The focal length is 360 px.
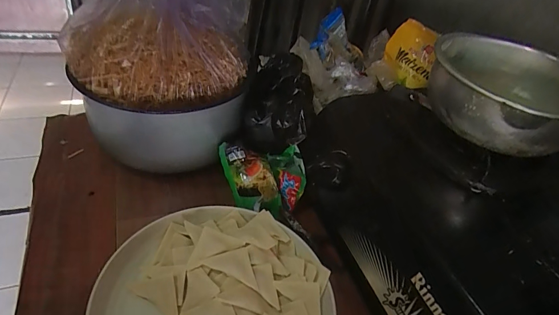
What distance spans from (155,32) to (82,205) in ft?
0.72

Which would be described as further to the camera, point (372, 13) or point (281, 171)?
point (372, 13)

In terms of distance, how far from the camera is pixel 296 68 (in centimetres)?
49.7

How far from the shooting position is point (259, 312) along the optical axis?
339 millimetres

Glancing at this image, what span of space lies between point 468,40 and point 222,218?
0.41m

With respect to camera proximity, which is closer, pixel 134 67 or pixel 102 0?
pixel 134 67

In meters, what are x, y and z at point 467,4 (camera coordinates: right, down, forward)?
(0.441, -0.358, 0.836)

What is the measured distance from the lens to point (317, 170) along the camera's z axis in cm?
42.6

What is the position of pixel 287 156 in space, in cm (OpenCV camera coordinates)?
(1.1, -0.2, 47.6)

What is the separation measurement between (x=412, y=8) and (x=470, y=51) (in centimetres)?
58.0

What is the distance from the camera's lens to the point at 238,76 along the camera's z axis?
463 mm

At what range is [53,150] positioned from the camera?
472 millimetres

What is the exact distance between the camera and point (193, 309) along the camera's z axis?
333mm

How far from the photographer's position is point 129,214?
16.50 inches

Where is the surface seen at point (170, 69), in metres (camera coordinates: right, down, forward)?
(-0.120, -0.097, 0.394)

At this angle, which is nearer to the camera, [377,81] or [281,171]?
[281,171]

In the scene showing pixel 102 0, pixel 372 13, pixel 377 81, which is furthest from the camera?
pixel 372 13

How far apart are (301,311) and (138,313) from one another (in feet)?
0.49

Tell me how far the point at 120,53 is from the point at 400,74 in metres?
0.46

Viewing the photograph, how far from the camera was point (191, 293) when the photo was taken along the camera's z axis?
344 mm

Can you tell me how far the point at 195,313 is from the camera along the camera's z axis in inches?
13.07

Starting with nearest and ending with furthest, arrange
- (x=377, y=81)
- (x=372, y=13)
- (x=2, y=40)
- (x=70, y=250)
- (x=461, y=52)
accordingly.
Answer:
(x=70, y=250)
(x=461, y=52)
(x=377, y=81)
(x=372, y=13)
(x=2, y=40)

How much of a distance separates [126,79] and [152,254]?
0.19 meters
